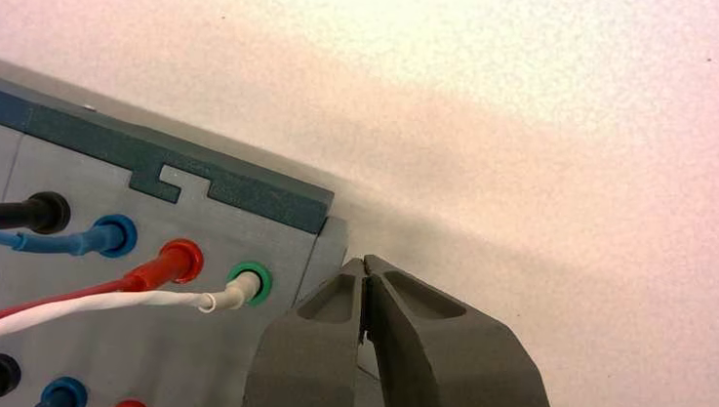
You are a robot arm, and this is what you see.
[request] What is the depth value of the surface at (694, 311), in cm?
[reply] 22.4 centimeters or so.
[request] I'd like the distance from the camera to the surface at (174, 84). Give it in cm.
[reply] I'd estimate 20.9 centimeters.
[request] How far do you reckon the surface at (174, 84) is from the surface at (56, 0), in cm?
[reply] Roughly 7.4 centimeters in a straight line.
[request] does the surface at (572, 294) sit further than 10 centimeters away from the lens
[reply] Yes
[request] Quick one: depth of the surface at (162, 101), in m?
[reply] The camera is 0.209 meters from the surface at (162, 101).
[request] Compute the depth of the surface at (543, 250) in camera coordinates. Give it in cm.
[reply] Close to 22.0 centimeters.
